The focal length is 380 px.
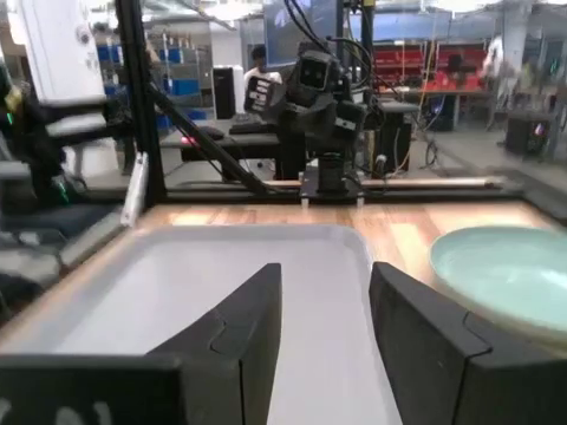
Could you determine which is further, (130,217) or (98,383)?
(130,217)

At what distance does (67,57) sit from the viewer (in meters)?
3.565

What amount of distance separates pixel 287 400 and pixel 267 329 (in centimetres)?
25.1

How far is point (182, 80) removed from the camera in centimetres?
475.8

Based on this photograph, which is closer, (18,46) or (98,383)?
(98,383)

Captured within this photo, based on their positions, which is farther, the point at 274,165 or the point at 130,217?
the point at 274,165

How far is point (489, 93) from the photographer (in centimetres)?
472.9

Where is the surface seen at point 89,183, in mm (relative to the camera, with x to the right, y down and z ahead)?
(-428, -64, 849)

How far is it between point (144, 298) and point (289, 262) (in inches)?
7.50

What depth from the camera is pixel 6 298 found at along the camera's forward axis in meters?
0.423

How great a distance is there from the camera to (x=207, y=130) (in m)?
1.158

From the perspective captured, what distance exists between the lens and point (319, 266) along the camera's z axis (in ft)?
1.691

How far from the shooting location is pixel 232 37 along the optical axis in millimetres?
4587

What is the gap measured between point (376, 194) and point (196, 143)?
1.226 ft

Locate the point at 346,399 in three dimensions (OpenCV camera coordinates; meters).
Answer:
(0.050, 0.148, 0.298)

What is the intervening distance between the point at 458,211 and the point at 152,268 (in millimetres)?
536

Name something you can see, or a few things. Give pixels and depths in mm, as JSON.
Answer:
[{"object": "plate", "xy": [547, 283], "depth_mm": 451}, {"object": "tray", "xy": [203, 283], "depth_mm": 475}]

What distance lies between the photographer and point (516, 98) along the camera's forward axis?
15.088 feet
